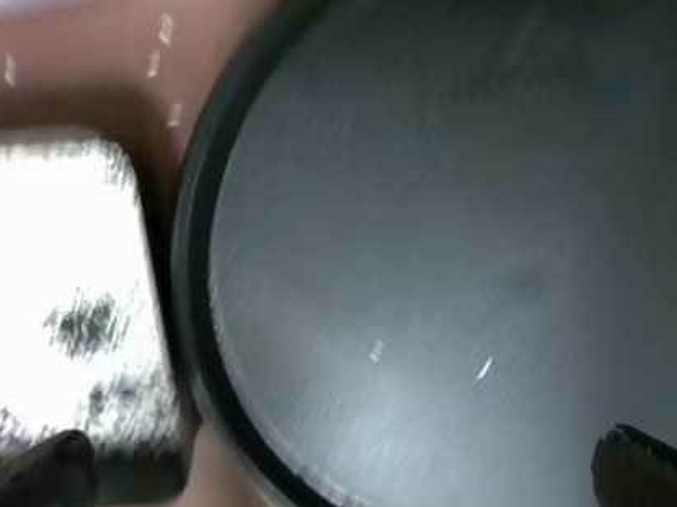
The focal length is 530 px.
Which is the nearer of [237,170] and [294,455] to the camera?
[237,170]

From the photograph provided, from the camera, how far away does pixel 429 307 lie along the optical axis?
0.28 metres

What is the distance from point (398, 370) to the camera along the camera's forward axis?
0.28m

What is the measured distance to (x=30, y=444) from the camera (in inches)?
11.70

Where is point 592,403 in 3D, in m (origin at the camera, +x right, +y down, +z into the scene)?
(0.141, 0.083, 0.288)

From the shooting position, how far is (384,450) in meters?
0.30

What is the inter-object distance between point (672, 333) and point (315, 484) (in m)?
0.21

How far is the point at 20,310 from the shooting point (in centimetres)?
27.8

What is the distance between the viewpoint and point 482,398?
0.29 metres

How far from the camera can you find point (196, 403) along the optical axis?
287 mm

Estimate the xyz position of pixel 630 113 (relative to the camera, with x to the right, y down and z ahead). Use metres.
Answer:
(0.140, -0.067, 0.253)

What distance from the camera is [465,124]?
25.4cm

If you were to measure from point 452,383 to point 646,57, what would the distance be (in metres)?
0.19

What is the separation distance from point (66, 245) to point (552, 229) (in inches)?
9.68

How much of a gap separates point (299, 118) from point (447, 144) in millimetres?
72
